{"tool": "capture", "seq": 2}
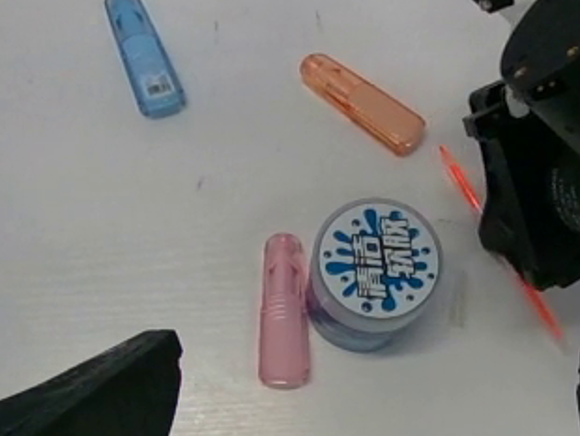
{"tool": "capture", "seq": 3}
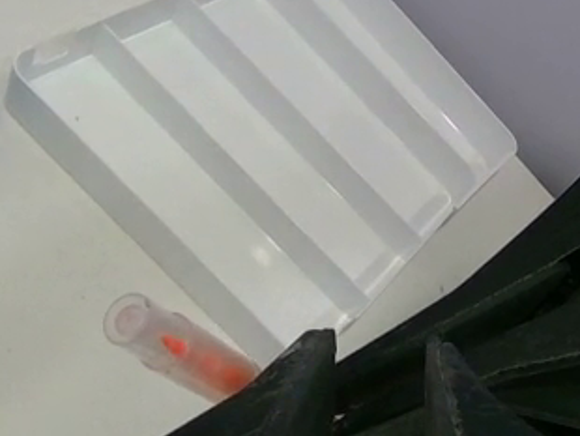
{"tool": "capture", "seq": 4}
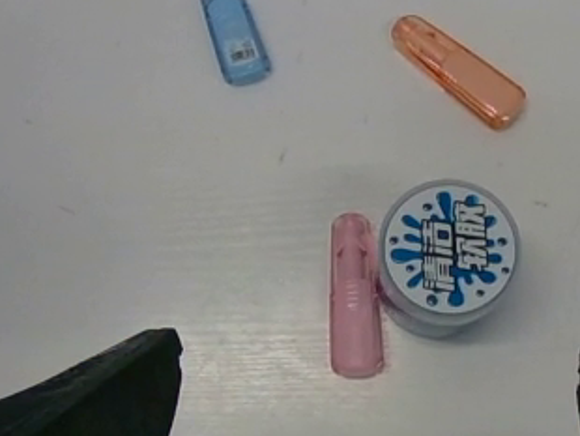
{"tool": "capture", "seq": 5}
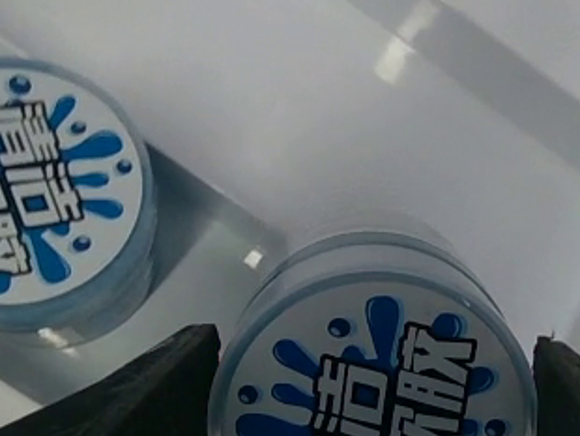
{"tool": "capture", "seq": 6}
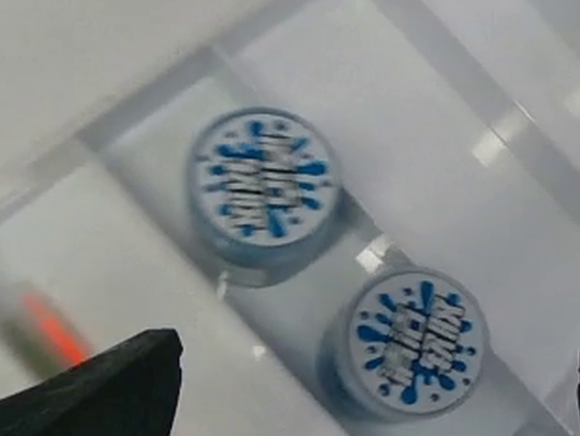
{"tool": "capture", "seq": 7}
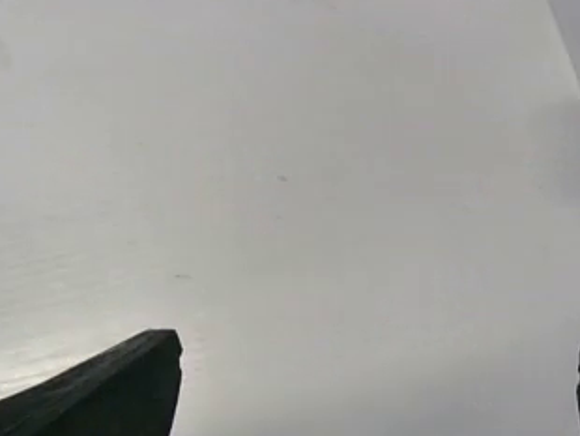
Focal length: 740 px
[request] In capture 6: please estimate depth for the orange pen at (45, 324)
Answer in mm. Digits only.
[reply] 350
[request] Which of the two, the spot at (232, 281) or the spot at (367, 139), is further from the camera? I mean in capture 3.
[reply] spot at (367, 139)
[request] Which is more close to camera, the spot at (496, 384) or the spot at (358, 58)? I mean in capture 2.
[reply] spot at (496, 384)
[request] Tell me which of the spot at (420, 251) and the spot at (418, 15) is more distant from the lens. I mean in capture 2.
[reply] spot at (418, 15)
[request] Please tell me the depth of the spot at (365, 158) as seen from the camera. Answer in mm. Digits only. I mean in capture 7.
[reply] 427
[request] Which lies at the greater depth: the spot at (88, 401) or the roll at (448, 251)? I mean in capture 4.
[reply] roll at (448, 251)
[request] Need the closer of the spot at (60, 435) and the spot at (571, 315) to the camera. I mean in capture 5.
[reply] spot at (60, 435)
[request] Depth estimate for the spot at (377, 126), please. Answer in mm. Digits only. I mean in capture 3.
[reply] 645
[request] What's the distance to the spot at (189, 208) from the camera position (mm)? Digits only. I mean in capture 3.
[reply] 515
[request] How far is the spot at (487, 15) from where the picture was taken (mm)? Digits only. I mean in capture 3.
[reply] 729
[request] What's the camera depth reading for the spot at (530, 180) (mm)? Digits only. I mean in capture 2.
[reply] 312
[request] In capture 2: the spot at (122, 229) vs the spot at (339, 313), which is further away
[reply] spot at (122, 229)
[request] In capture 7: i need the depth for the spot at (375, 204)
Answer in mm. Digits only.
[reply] 420
